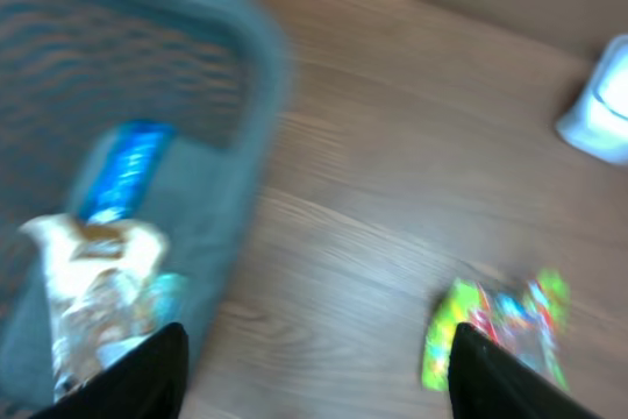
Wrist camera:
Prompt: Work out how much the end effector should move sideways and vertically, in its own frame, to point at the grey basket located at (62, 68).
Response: 253mm to the left; 36mm up

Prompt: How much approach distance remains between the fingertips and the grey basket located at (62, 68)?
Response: 330mm

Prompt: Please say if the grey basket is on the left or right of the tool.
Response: Left

